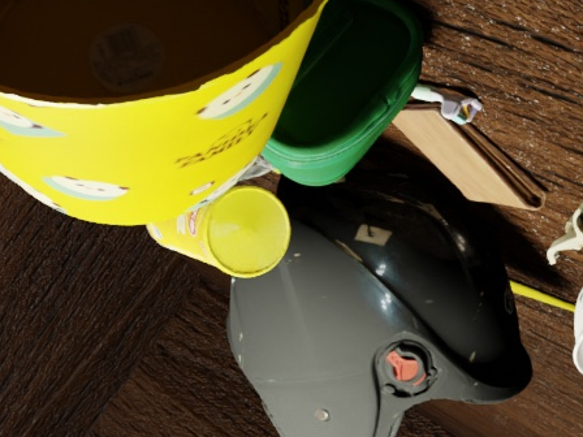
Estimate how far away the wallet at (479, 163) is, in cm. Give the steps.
Opposite edges: (411, 103), (533, 209)
Physical span across the line of sight ≈ 12.4 cm
Span in pixels = √((533 - 411)² + (209 - 103)²) = 162 px
Focal length ≈ 1190 px
Depth = focal length × physical span / span in pixels = 1190 × 12.4 / 162 = 91.1 cm
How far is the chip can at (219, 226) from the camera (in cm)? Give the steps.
Opposite edges: (147, 229), (291, 229)
Physical span across the line of sight ≈ 12.5 cm
Span in pixels = 291 - 147 = 144 px
Depth = focal length × physical span / span in pixels = 1190 × 12.5 / 144 = 103.3 cm
